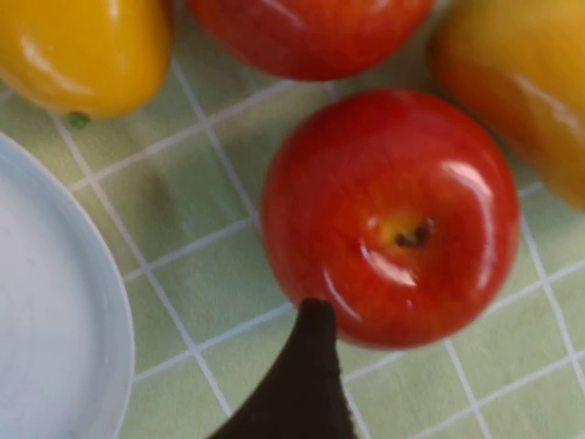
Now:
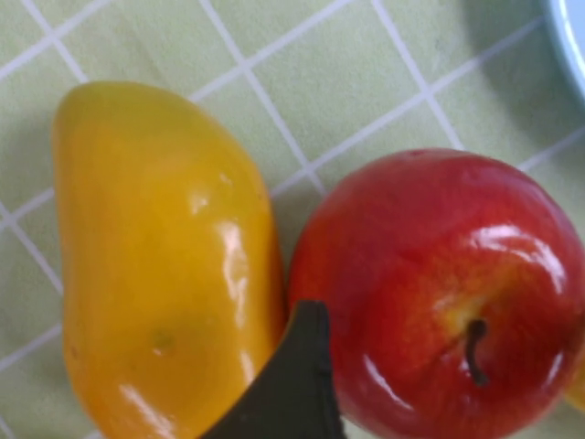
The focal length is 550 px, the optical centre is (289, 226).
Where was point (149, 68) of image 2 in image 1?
out of view
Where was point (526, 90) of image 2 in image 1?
out of view
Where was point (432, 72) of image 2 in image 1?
out of view
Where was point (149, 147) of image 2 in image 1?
out of view
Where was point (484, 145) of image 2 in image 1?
out of view
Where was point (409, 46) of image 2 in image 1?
out of view
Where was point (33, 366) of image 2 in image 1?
out of view
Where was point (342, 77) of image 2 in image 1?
out of view
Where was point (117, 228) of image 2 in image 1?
out of view
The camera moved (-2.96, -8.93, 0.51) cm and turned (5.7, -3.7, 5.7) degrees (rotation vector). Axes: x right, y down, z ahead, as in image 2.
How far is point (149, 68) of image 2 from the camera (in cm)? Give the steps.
In image 1: out of view, so can't triangulate
Depth by eye ≈ 18.5 cm
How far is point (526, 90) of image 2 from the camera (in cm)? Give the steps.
In image 1: out of view, so can't triangulate
Depth by eye ≈ 18.6 cm
